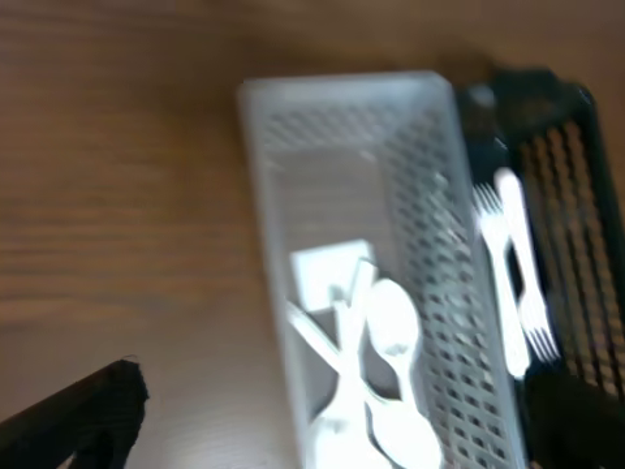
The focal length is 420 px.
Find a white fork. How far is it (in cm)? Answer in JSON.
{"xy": [487, 202], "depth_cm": 35.7}
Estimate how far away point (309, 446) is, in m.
0.298
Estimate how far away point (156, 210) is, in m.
0.295
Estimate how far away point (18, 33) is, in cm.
28.5
